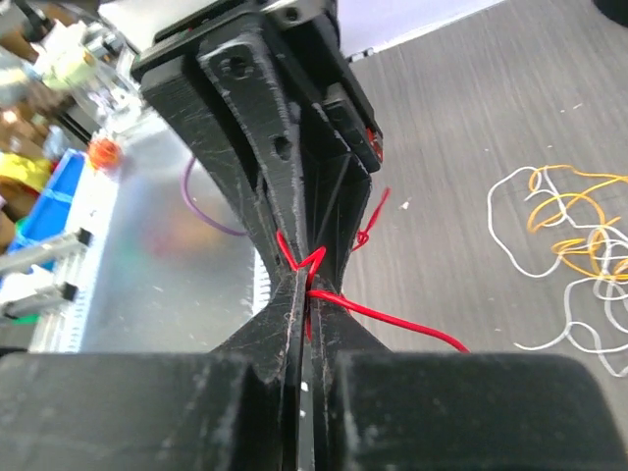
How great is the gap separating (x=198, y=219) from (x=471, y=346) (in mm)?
478

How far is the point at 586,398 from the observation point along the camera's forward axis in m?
0.033

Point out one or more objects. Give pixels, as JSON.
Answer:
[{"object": "red cable", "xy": [389, 316]}]

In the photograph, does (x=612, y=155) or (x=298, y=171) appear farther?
(x=612, y=155)

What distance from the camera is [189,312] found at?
0.635 m

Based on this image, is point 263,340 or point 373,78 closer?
point 263,340

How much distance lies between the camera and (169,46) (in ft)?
0.509

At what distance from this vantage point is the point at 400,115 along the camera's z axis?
2.113ft

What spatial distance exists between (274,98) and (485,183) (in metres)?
0.450

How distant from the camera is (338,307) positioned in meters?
0.115

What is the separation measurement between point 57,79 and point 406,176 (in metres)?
0.756

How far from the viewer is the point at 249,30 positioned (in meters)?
0.137

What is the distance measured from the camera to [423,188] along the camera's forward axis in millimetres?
567

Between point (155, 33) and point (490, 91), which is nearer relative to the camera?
point (155, 33)

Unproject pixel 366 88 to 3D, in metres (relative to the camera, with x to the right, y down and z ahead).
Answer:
(0.087, -0.244, 0.704)

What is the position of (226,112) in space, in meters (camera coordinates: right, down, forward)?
(-0.034, -0.047, 0.162)

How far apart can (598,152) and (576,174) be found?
0.037m

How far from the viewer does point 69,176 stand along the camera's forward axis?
129.7 centimetres
